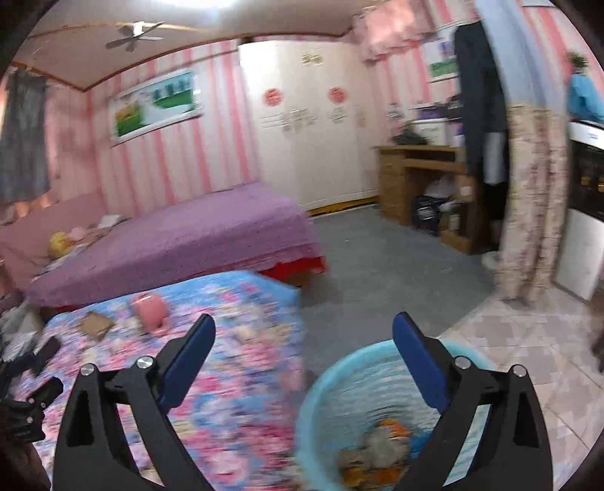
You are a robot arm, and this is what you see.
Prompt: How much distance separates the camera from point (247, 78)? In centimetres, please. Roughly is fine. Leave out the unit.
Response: 189

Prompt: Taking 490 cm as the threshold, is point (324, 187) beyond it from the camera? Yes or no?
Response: no

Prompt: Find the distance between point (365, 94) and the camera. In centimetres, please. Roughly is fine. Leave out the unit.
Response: 229

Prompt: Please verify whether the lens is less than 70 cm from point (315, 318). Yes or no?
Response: no

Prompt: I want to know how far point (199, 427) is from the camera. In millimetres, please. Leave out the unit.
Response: 197

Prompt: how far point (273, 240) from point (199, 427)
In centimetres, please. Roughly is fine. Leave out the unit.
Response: 94

